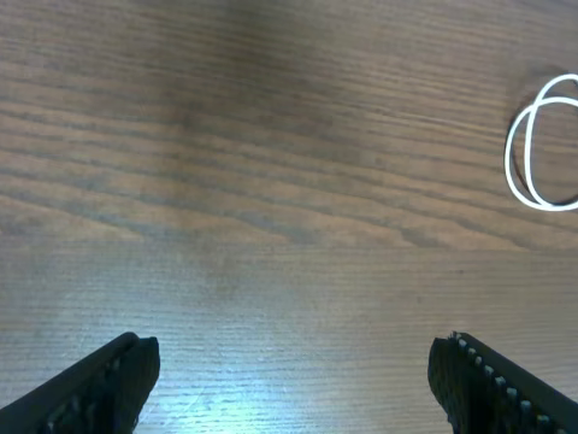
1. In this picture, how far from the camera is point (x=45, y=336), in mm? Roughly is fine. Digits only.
218
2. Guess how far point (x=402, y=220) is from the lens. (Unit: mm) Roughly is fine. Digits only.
269
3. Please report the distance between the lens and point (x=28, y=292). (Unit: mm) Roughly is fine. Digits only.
217
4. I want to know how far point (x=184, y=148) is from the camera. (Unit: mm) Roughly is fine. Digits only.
239
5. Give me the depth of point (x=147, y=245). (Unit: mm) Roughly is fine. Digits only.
232
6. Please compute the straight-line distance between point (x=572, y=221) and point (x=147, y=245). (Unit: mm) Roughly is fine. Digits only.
316
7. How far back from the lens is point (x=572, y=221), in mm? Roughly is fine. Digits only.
303
